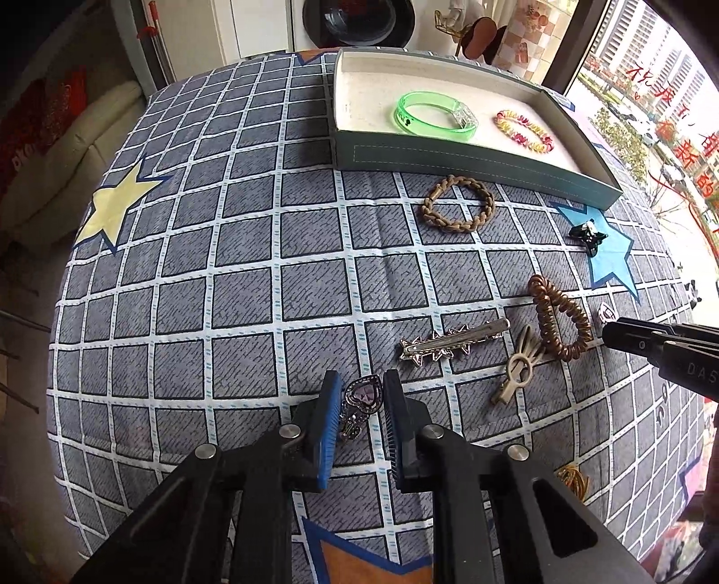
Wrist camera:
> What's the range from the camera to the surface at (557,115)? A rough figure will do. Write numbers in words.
twenty-three centimetres
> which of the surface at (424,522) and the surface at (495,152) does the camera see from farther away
the surface at (495,152)
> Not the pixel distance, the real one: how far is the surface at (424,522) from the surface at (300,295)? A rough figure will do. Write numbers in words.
fourteen centimetres
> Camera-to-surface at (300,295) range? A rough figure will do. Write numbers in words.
fifteen centimetres
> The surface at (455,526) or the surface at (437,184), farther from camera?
the surface at (437,184)
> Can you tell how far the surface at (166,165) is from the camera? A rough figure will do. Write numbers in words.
eighteen centimetres
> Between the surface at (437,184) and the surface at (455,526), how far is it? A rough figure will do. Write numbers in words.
nineteen centimetres
